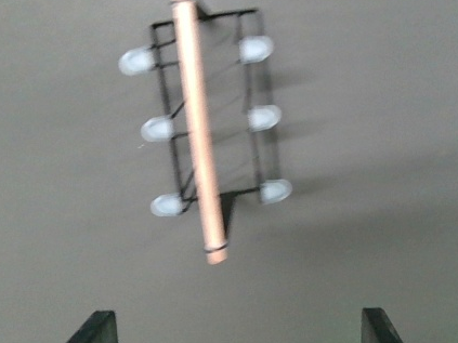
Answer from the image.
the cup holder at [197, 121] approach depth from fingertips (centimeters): 21
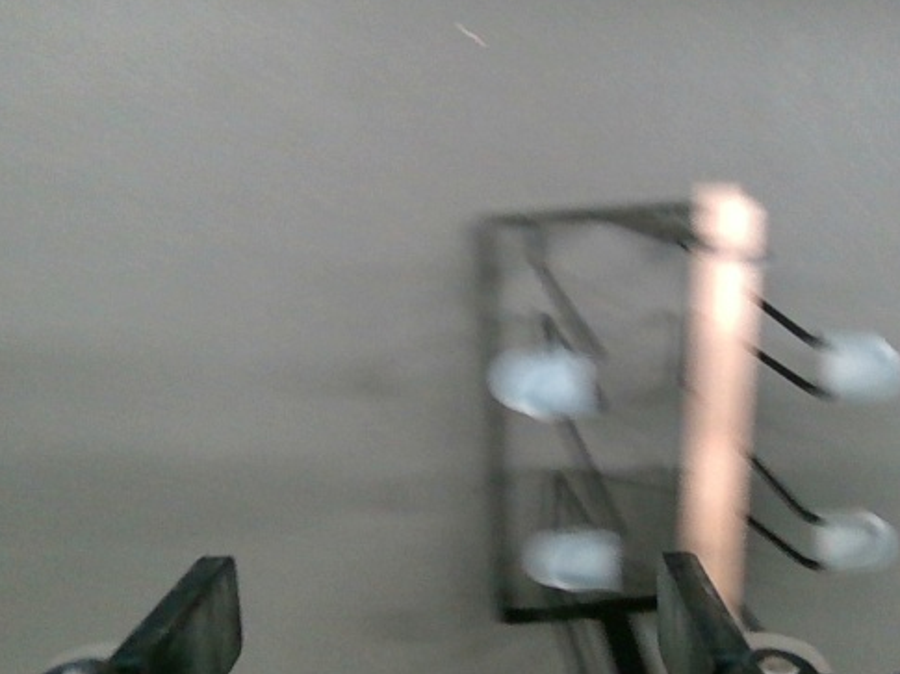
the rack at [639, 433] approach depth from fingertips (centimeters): 24
